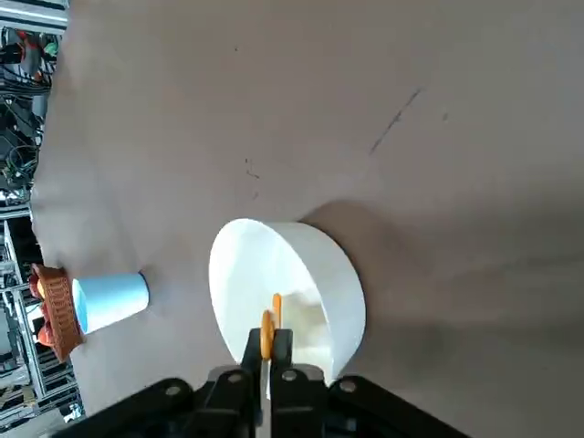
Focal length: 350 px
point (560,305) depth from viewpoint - 0.140 m
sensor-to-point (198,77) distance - 0.307 m
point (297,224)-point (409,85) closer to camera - point (409,85)
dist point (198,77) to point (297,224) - 0.174 m
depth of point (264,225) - 0.198 m
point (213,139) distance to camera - 0.308 m
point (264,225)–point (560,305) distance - 0.139 m
